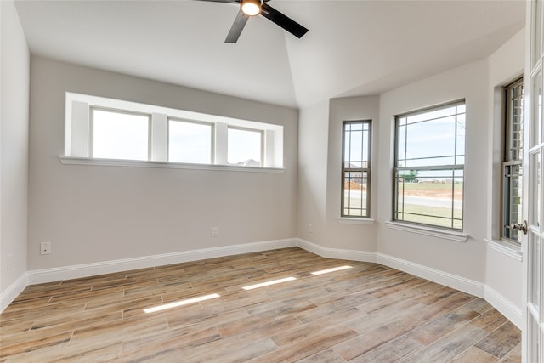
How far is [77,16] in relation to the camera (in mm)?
2375

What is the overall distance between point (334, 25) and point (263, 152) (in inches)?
91.2

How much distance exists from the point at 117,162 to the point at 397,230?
3.74 metres

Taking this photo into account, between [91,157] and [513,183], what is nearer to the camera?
[513,183]

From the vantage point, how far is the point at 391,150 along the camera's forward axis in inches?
133

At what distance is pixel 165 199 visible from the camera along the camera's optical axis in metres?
3.31

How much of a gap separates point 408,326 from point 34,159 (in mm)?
3993

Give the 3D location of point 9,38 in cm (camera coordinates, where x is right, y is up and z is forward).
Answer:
(-230, 125, 213)

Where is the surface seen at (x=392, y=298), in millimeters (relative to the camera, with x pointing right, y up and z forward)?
(1209, -1179, 2441)

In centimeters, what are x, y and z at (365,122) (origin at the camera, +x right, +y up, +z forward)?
(141, 89, 368)

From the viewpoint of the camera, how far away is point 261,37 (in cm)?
295

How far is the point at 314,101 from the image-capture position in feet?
13.0

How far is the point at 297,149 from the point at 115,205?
2.92 m

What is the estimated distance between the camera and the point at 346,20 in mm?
2545

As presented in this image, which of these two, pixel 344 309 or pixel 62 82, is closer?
pixel 344 309

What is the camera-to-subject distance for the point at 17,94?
231 centimetres

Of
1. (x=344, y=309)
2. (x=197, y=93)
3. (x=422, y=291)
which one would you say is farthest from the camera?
(x=197, y=93)

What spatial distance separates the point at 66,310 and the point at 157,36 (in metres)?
2.83

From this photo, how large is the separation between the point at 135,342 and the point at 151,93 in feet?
9.24

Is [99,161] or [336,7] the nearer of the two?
[336,7]

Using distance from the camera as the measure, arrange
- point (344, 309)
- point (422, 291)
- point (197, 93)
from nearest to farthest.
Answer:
point (344, 309) < point (422, 291) < point (197, 93)

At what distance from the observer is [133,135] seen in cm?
341

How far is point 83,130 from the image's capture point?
308 centimetres
